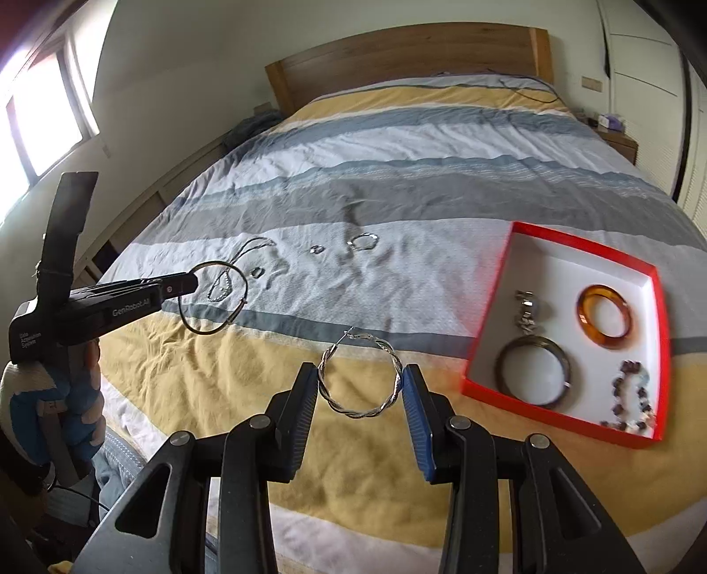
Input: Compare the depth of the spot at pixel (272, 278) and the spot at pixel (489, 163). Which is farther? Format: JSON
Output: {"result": "spot at pixel (489, 163)"}
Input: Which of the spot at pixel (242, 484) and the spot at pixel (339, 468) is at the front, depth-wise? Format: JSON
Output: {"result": "spot at pixel (242, 484)"}
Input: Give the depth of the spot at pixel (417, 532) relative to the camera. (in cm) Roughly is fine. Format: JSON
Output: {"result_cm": 14}
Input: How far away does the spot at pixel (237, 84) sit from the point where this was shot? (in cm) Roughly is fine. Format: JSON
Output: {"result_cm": 144}
